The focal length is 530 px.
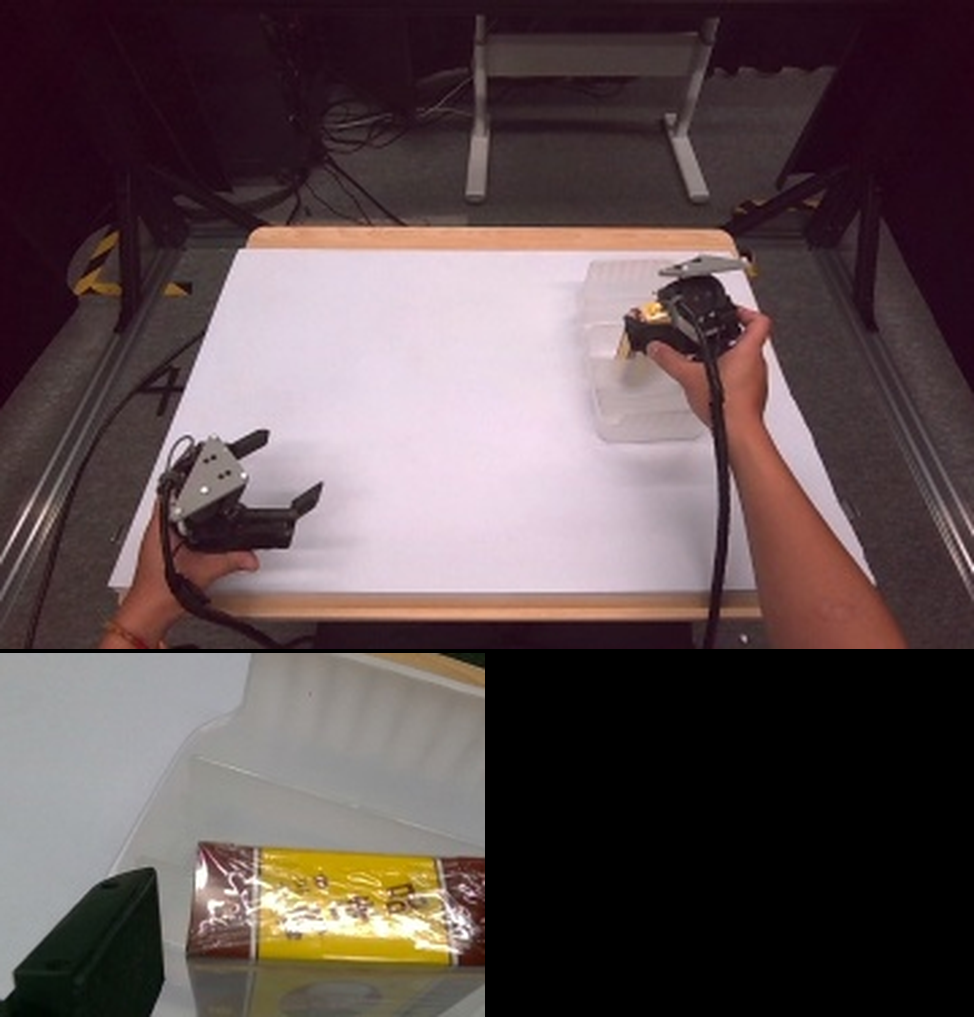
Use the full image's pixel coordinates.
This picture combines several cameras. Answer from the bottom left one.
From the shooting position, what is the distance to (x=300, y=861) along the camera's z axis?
9.9cm

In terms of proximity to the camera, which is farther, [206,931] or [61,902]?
[61,902]

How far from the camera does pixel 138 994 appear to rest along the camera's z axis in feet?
0.268

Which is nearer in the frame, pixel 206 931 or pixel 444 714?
pixel 206 931

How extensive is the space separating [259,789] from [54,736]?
116 mm

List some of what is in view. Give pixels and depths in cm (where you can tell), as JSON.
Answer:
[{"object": "clear plastic tray", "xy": [428, 731]}, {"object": "box", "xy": [343, 924], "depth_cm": 9.4}]

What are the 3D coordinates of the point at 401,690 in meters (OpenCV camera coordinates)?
(0.059, -0.053, 0.192)

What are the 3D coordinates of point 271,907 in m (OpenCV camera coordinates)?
(0.006, 0.013, 0.096)

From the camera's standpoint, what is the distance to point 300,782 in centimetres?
23.6

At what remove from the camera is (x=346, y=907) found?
9.6cm

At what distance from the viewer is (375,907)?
9.6 cm

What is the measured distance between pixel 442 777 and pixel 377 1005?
13.0 centimetres

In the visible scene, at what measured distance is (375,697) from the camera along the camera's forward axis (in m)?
0.197

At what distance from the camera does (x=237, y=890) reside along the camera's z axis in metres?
0.097

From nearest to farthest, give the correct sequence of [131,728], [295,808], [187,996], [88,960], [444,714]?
[88,960], [444,714], [187,996], [295,808], [131,728]

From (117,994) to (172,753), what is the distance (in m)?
0.218

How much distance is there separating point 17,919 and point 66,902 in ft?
0.066

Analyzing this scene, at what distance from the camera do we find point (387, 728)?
20.4 cm
